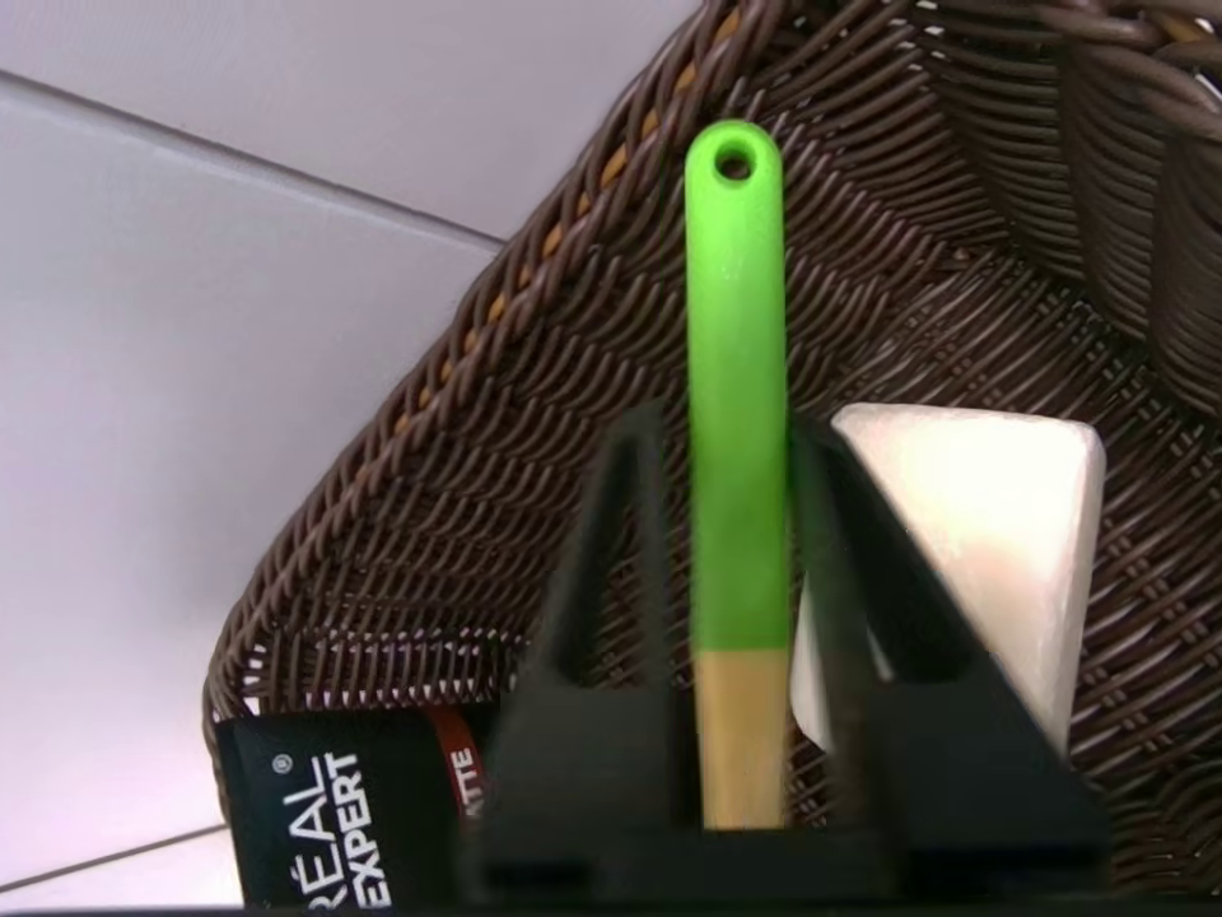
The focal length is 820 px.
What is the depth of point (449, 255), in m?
0.17
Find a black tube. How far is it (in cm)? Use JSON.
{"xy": [345, 815], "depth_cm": 17.2}
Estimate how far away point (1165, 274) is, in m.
0.14
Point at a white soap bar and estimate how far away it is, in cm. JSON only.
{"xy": [993, 547], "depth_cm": 17.1}
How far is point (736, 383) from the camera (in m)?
0.12
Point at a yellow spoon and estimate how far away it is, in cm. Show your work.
Location: (737, 381)
Edges: (690, 475), (788, 474)
Apparent size = √((788 - 690)² + (475 - 474)²) = 98 px
Physical size ≈ 1.5 cm
Distance from the camera = focal length · physical size / apparent size = 820 · 1.5 / 98 = 12.6 cm
